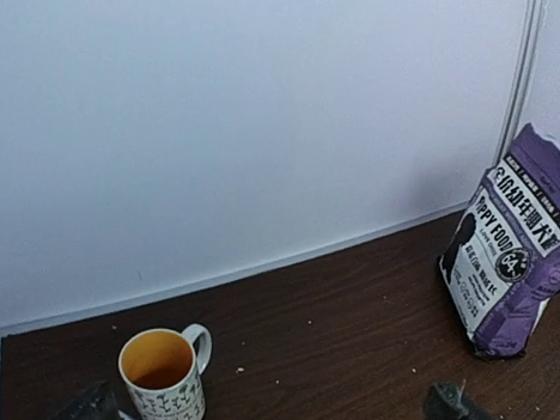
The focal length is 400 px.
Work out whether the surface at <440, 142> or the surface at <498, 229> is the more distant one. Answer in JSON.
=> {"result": "surface at <440, 142>"}
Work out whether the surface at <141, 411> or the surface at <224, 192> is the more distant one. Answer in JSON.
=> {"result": "surface at <224, 192>"}
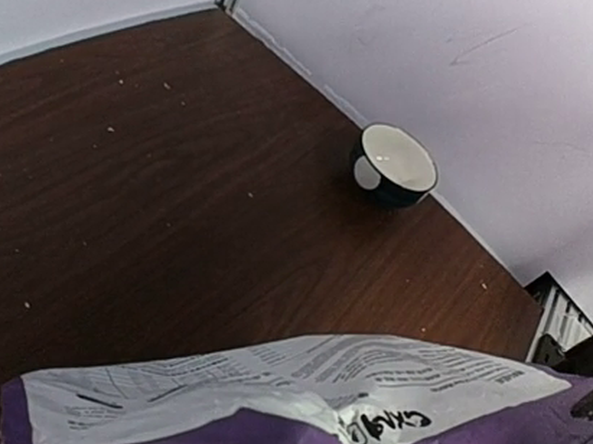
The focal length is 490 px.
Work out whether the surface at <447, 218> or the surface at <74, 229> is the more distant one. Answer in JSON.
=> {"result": "surface at <447, 218>"}
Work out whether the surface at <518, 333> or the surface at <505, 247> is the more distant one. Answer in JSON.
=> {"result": "surface at <505, 247>"}
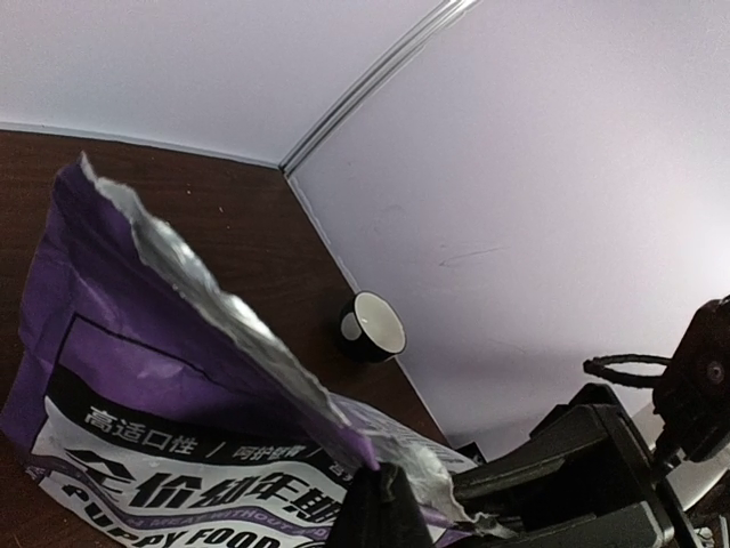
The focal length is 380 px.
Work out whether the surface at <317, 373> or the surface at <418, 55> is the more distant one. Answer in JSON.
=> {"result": "surface at <418, 55>"}
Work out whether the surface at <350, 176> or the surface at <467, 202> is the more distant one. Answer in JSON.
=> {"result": "surface at <350, 176>"}
